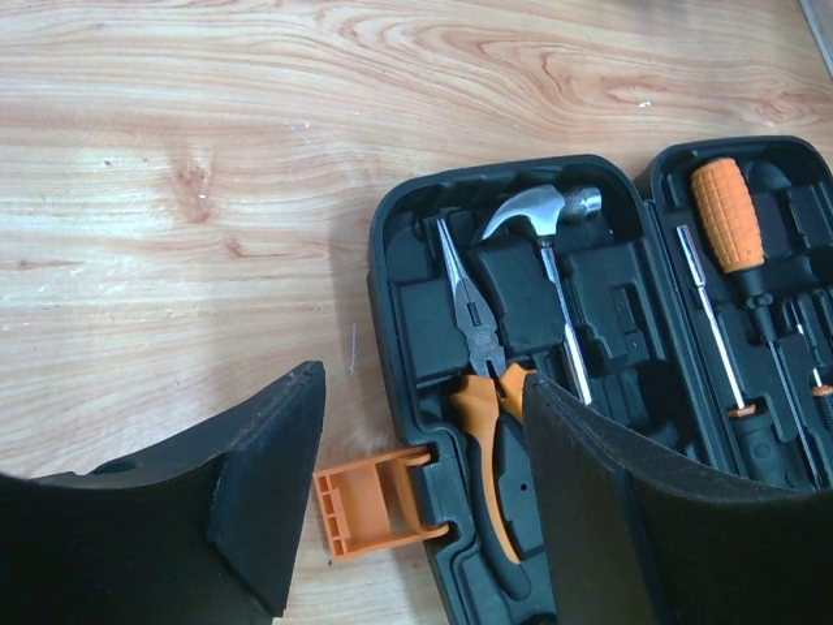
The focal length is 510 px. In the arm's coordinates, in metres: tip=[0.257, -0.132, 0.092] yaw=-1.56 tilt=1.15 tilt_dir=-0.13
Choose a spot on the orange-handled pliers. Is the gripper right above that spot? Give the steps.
Orange-handled pliers: pixel (487, 391)
Where the gripper would land: (365, 401)
Offset right in the picture: about 0.046 m
Offset up in the picture: about 0.006 m
Picture right, in the arm's axes = (cos(yaw), sin(yaw)) = (cos(-1.56), sin(-1.56)) = (0.011, -1.000)
Picture up, in the arm's axes = (-sin(yaw), cos(yaw)) = (1.000, 0.011)
Move = offset right * picture right + offset up * picture up = 0.046 * (0.011, -1.000) + 0.006 * (1.000, 0.011) = (0.007, -0.046) m
New position = tip + move = (0.257, -0.132) + (0.007, -0.046) = (0.264, -0.178) m
Length of the move = sqrt(0.007^2 + (-0.046)^2) = 0.047 m
Lined up (within 0.02 m)? 0.047 >= 0.02, so no
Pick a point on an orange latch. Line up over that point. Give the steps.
Orange latch: pixel (366, 495)
Where the gripper would land: (365, 401)
Offset right in the picture: about 0.001 m
Offset up in the picture: about -0.039 m
Picture right, in the arm's axes = (cos(yaw), sin(yaw)) = (cos(-1.56), sin(-1.56)) = (0.011, -1.000)
Picture up, in the arm's axes = (-sin(yaw), cos(yaw)) = (1.000, 0.011)
Move = offset right * picture right + offset up * picture up = 0.001 * (0.011, -1.000) + (-0.039) * (1.000, 0.011) = (-0.039, -0.001) m
New position = tip + move = (0.257, -0.132) + (-0.039, -0.001) = (0.218, -0.133) m
Length of the move = sqrt((-0.039)^2 + (-0.001)^2) = 0.039 m
Already lined up (within 0.02 m)? 0.039 >= 0.02, so no
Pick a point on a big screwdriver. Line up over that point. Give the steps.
Big screwdriver: pixel (719, 185)
Where the gripper would land: (365, 401)
Offset right in the picture: about 0.183 m
Offset up in the picture: about 0.125 m
Picture right, in the arm's axes = (cos(yaw), sin(yaw)) = (cos(-1.56), sin(-1.56)) = (0.011, -1.000)
Picture up, in the arm's axes = (-sin(yaw), cos(yaw)) = (1.000, 0.011)
Move = offset right * picture right + offset up * picture up = 0.183 * (0.011, -1.000) + 0.125 * (1.000, 0.011) = (0.127, -0.182) m
New position = tip + move = (0.257, -0.132) + (0.127, -0.182) = (0.384, -0.314) m
Length of the move = sqrt(0.127^2 + (-0.182)^2) = 0.222 m
Already lined up (within 0.02 m)? 0.222 >= 0.02, so no
